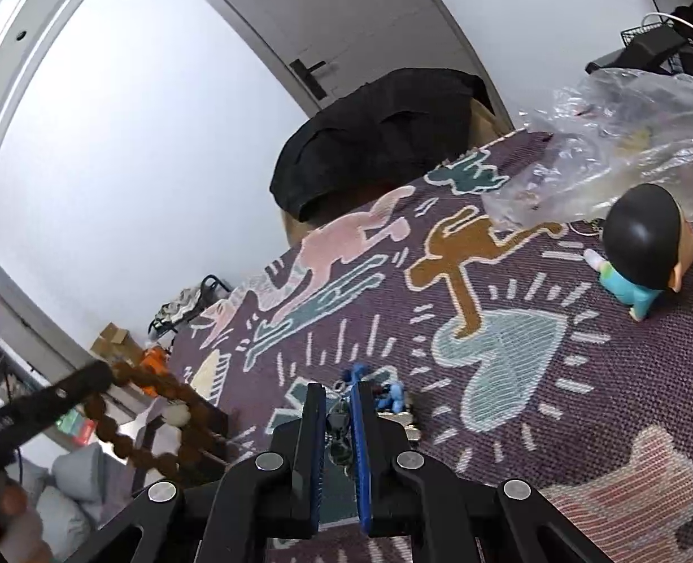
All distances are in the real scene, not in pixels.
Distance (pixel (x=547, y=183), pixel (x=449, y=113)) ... 41.0 cm.
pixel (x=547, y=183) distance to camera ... 23.0 cm.
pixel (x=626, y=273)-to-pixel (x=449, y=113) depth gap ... 40.8 cm.
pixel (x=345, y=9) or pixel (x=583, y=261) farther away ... Pixel (x=345, y=9).
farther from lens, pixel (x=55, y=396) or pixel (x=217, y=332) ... Pixel (x=217, y=332).
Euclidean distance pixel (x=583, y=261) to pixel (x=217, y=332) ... 57.2 cm.
